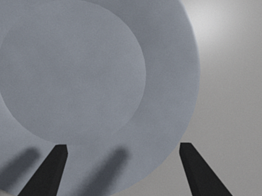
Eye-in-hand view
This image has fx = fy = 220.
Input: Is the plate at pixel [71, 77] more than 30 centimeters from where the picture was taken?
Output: Nope
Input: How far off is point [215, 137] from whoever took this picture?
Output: ~21.1 centimeters
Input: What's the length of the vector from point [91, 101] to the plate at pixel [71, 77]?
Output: ~2.4 centimeters
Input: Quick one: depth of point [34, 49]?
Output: ~16.3 centimeters
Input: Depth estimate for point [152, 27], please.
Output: ~17.6 centimeters
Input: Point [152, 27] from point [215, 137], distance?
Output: ~12.1 centimeters
